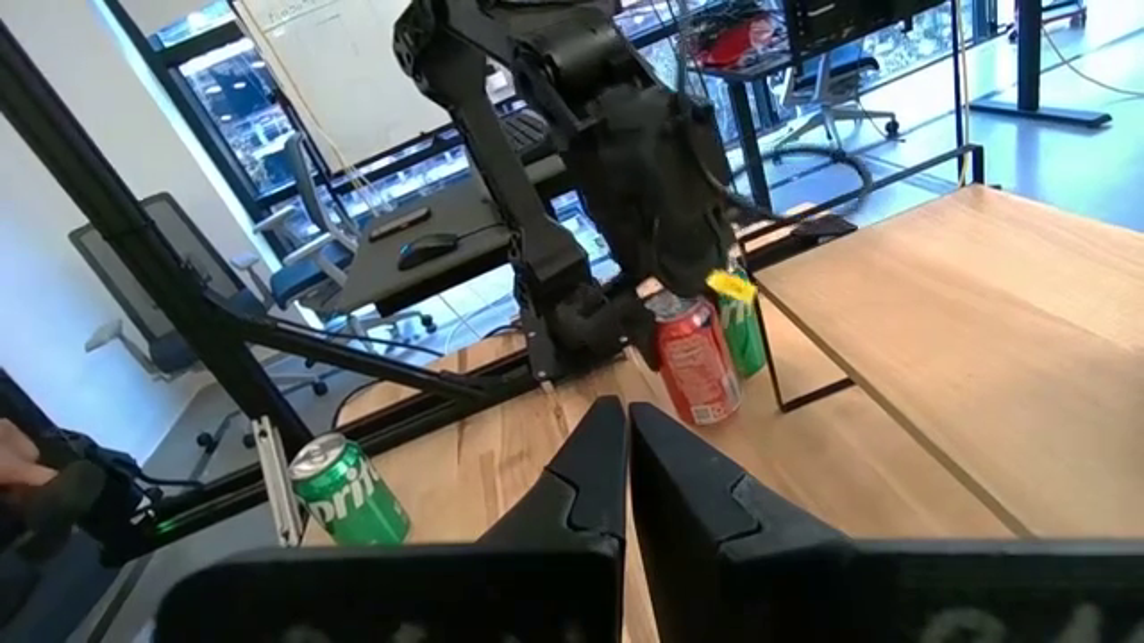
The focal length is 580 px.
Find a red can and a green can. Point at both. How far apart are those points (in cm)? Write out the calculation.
Red can: pixel (698, 368), depth ≈ 50.0 cm
Green can: pixel (344, 492), depth ≈ 50.6 cm
Gap across the image ≈ 32.7 cm
Depth gap = 50.6 − 50.0 = 0.6 cm
Straight-line distance = √(gap across the image² + depth gap²) = √(32.7² + 0.6²) = 32.7 cm
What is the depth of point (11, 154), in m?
2.582
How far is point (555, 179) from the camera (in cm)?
102.2
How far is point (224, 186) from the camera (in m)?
3.115
